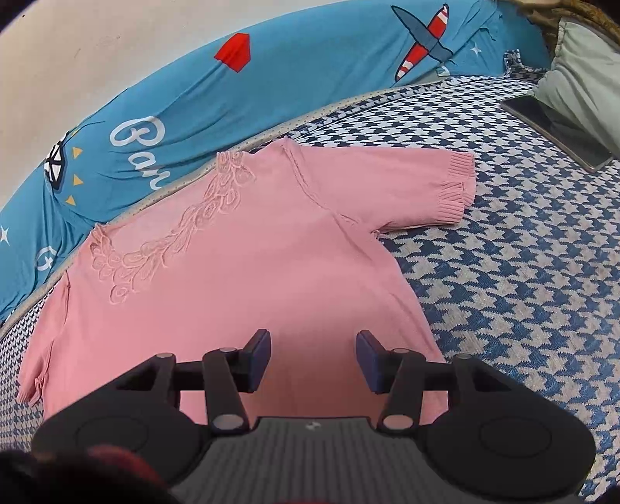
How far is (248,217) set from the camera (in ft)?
0.88

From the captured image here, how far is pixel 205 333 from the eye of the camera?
0.21 m

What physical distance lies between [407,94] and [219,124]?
27.8 centimetres

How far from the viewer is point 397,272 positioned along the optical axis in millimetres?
196

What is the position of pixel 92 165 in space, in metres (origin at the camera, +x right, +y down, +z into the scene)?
(-0.327, -0.154, 0.317)

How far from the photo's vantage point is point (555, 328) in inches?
5.46

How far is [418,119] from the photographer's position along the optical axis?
0.998 feet

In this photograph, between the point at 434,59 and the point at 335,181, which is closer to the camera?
the point at 335,181

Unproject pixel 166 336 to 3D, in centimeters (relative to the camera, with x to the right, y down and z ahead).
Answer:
(-12.7, 5.8, 22.3)

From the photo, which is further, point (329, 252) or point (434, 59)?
point (434, 59)

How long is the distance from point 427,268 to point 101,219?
447 millimetres

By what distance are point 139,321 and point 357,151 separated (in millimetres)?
279

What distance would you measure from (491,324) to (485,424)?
13.1 cm

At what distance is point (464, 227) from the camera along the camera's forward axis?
0.20 metres

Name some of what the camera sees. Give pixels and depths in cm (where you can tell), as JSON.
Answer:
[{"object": "bed", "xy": [522, 291], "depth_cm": 16.2}, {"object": "grey pillow", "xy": [584, 73]}, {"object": "dark phone", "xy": [558, 128]}]

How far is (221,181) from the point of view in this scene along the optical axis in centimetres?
31.7

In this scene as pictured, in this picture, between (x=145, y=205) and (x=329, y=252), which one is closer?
(x=329, y=252)

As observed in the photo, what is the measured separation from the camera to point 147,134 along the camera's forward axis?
32.4 cm
